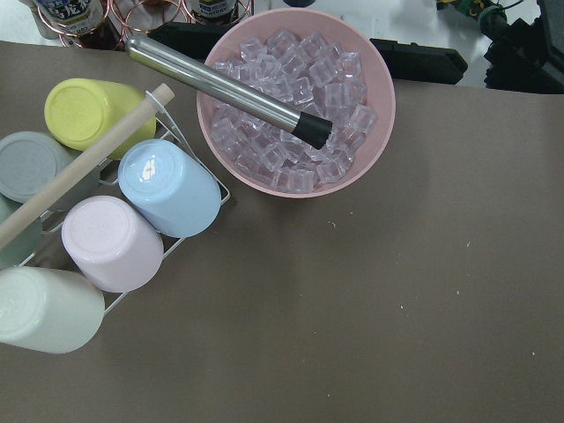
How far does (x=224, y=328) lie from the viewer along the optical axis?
0.46 m

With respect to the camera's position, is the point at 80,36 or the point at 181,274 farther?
the point at 80,36

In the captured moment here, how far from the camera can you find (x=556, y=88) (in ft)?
1.74

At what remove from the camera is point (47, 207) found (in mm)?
307

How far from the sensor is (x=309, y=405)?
45.6cm

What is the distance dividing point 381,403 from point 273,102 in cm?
34.8

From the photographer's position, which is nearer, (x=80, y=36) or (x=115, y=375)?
(x=115, y=375)

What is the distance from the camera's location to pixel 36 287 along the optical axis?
0.31 meters

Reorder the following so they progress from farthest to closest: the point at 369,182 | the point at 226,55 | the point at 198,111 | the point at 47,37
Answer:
the point at 47,37 > the point at 369,182 > the point at 226,55 > the point at 198,111

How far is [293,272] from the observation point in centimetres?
47.5

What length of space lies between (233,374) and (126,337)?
12.6 cm

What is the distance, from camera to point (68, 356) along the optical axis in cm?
44.9

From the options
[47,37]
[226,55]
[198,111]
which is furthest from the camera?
[47,37]

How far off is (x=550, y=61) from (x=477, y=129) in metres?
0.13

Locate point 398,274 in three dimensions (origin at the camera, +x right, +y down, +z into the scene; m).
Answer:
(0.137, 0.071, 0.482)

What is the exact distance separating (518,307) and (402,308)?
0.14m

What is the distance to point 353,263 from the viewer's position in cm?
48.1

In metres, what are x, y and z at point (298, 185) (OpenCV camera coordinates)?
(0.017, -0.030, 0.428)

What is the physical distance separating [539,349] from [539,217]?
15.8 cm

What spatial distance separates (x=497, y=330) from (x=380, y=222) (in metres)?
0.18

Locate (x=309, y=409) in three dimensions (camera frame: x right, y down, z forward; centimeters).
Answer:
(3.0, 21.7, 45.5)

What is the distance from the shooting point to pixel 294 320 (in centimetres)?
46.8
